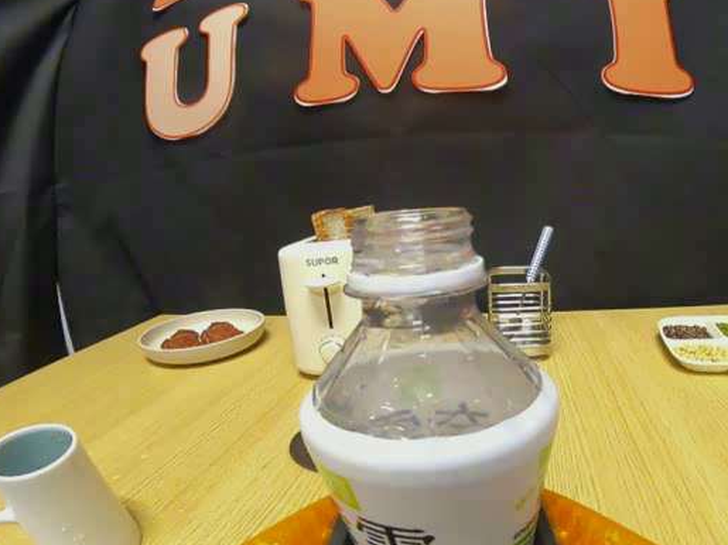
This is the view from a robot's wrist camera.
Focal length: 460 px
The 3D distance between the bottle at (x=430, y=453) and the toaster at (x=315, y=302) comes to thirty-nine centimetres.
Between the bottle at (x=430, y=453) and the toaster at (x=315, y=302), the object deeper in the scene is the toaster.
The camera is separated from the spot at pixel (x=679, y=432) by twenty-seven centimetres.
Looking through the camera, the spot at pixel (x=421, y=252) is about nine centimetres away.
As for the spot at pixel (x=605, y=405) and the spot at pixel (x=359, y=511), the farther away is the spot at pixel (x=605, y=405).
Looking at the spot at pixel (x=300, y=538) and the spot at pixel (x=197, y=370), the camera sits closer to the spot at pixel (x=300, y=538).
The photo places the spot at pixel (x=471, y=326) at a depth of ten centimetres.
